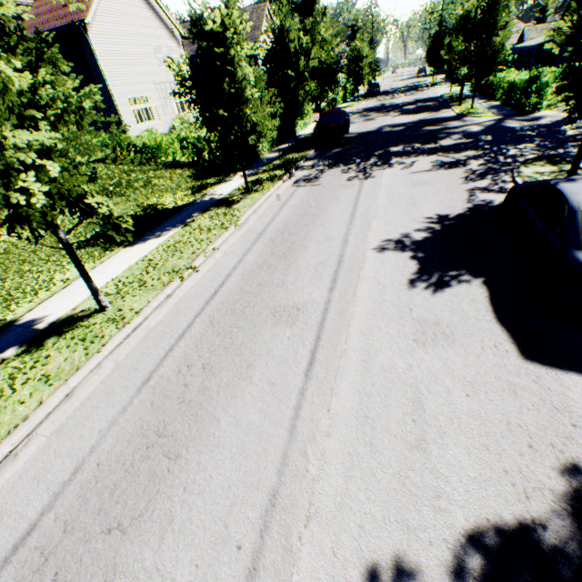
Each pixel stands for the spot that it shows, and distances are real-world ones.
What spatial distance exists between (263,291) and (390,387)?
11.5 feet

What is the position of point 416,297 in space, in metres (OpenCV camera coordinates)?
(2.49, 0.14, 5.79)

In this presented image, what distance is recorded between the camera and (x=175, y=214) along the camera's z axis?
459 inches

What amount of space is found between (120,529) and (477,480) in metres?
4.03

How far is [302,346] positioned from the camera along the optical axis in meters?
5.14

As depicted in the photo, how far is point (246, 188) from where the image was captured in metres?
12.6

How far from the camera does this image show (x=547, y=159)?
10977 mm

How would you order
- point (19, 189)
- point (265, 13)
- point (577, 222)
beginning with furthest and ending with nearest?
point (265, 13) → point (577, 222) → point (19, 189)

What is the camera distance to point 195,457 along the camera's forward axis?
3818mm

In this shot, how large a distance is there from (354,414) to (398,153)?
1486 centimetres

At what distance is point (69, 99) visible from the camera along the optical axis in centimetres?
451

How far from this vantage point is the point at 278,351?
512 centimetres

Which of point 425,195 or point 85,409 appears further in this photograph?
point 425,195

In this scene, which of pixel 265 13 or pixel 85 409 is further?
pixel 265 13

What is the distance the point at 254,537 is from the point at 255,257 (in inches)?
241

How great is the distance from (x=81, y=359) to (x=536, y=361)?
7675mm

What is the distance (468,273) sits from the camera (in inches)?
244

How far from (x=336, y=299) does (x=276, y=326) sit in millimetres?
1403

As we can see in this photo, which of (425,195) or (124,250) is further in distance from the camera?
(425,195)

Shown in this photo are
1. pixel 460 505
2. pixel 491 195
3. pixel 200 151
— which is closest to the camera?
pixel 460 505

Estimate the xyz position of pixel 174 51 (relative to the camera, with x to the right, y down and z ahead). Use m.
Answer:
(-10.45, -21.44, 26.03)

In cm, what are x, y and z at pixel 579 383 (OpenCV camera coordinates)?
(392, 125, 395)

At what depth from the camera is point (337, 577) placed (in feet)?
8.98
